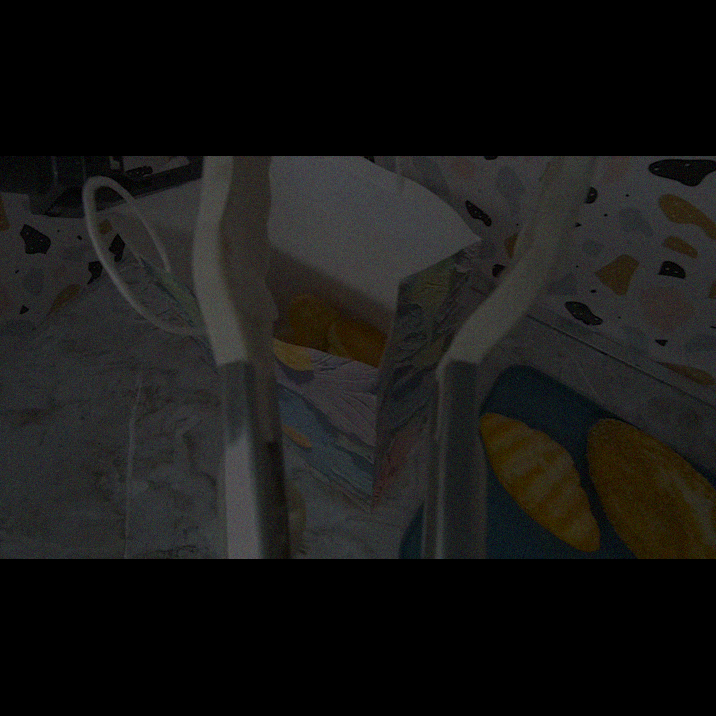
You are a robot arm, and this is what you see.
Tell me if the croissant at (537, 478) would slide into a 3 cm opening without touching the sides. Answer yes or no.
no

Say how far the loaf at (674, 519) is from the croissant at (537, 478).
Close to 10.8 cm.

